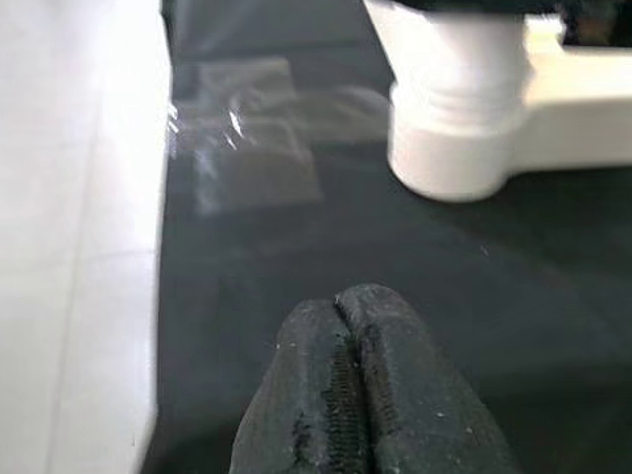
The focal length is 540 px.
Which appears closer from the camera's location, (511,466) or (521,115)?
(511,466)

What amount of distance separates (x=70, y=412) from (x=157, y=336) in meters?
0.958

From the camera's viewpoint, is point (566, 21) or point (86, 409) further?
point (86, 409)

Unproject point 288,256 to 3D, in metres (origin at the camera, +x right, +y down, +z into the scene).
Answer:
(-0.011, 0.008, 0.213)

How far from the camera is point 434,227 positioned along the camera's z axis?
8.77 inches

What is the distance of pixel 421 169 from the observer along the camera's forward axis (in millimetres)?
232

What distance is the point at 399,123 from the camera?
231 millimetres

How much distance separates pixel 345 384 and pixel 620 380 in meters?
0.144

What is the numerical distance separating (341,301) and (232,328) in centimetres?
10.0

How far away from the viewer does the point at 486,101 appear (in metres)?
0.206

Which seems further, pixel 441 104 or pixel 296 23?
pixel 296 23

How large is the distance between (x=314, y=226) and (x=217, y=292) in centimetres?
5.3

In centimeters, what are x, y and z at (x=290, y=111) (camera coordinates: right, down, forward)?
(-1.4, -6.9, 29.6)

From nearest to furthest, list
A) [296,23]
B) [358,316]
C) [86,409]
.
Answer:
[358,316] → [296,23] → [86,409]

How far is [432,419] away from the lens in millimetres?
62

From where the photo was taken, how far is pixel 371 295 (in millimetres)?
89

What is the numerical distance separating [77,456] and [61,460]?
0.089 feet

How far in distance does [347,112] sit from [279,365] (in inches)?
9.30

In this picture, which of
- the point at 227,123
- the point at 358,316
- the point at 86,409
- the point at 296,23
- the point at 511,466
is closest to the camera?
the point at 511,466

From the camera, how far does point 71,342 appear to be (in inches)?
44.09

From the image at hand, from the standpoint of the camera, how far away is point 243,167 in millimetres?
255

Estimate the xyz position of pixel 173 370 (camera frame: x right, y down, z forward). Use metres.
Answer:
(-0.046, 0.043, 0.169)

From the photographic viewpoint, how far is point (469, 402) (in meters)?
0.066
